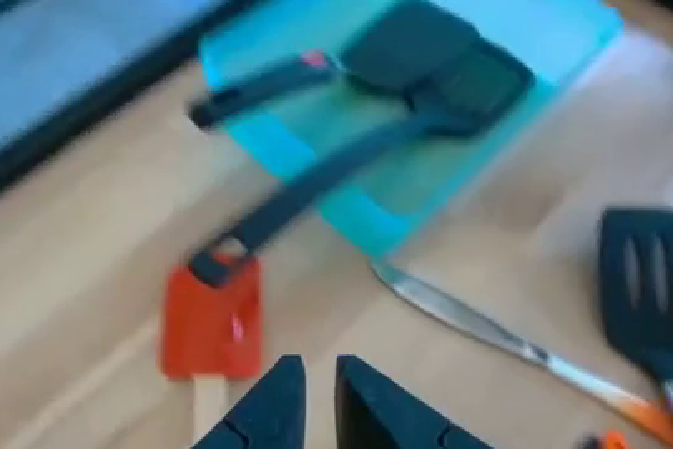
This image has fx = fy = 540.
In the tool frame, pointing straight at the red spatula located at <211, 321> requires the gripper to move down.
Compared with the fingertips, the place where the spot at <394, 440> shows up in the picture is lower.
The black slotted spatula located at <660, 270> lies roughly 34.7 cm from the fingertips.
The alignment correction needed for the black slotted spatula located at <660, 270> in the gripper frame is 24.8 cm to the right and 5.5 cm down.
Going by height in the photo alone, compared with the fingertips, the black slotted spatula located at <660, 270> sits higher.
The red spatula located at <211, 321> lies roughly 23.4 cm from the fingertips.
